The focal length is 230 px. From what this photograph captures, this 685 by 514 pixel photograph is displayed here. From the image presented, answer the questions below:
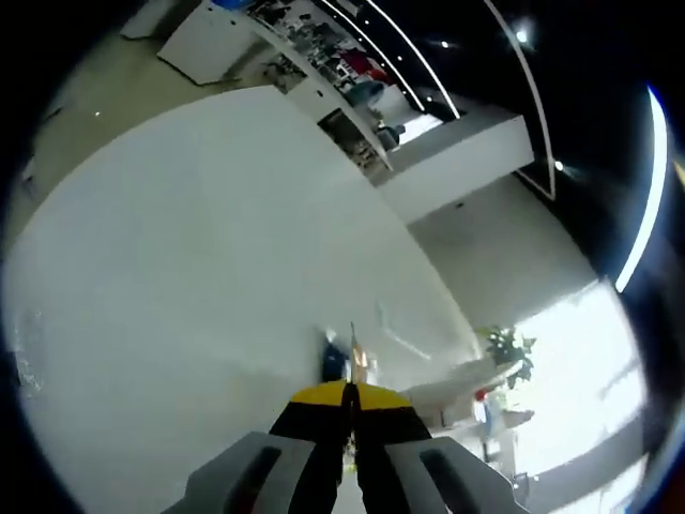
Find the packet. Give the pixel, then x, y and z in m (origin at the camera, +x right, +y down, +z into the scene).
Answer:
(333, 354), at (-0.021, 0.080, 0.232)

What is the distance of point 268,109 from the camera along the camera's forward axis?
14.71 inches

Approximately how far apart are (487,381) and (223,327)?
25.8cm

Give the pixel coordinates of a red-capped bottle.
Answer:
[487,412]

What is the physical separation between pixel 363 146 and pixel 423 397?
3.000 meters

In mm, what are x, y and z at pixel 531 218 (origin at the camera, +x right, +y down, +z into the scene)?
(2369, -806, 2243)

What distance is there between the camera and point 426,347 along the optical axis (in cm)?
51.4

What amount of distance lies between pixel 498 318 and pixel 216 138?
269.5cm

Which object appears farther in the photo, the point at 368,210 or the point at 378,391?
the point at 368,210

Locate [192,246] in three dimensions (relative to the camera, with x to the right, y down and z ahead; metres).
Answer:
(-0.134, -0.027, 0.153)

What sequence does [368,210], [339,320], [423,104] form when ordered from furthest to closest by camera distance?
[423,104], [368,210], [339,320]

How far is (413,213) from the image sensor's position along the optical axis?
2.621m

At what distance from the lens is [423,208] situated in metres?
2.555

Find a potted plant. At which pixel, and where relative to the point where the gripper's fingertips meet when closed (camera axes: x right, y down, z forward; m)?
[512,345], offset (0.759, 0.262, 0.728)

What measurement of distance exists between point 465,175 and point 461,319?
5.794 ft

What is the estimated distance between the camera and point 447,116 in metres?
3.788

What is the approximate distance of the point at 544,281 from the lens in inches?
75.40

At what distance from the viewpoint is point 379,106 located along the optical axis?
466.5 centimetres

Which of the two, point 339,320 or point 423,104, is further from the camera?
point 423,104

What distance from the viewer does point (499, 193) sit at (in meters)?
2.676
